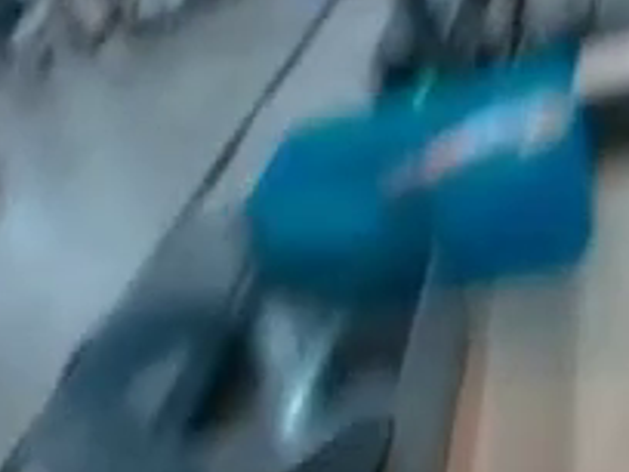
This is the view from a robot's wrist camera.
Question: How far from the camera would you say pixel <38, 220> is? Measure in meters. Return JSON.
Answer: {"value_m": 4.009}

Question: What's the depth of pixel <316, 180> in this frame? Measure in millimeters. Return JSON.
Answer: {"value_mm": 631}

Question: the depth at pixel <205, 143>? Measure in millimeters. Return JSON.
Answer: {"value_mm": 4021}

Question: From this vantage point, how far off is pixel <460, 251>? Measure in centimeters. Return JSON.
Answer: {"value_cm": 51.7}

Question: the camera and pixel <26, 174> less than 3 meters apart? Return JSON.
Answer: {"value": false}

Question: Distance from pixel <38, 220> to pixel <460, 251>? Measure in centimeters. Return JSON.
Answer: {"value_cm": 366.4}

